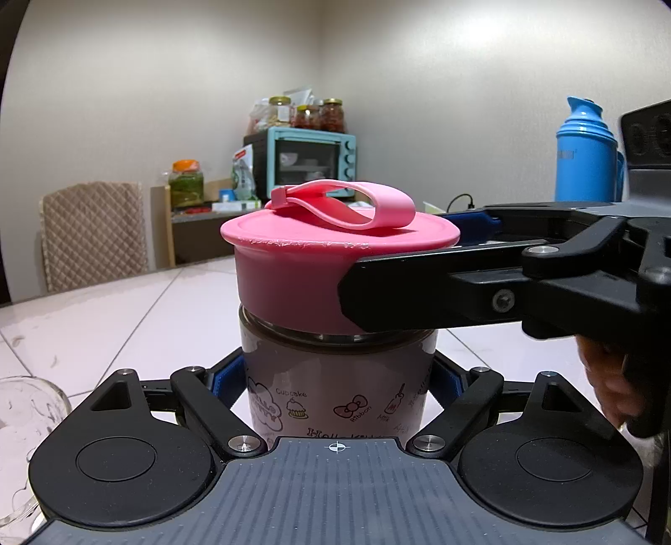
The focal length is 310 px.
<question>If I'm looking through this camera, how far away is the bottle near x=335, y=377?</question>
<answer>Roughly 85 mm.</answer>
<question>Depth check: which is nearer the camera, pixel x=194, y=133 or the tabletop near x=125, y=310?</question>
<answer>The tabletop near x=125, y=310.</answer>
<question>Using depth, how far is the bottle near x=335, y=377 from the tabletop near x=125, y=310?</question>
<answer>Roughly 393 mm.</answer>
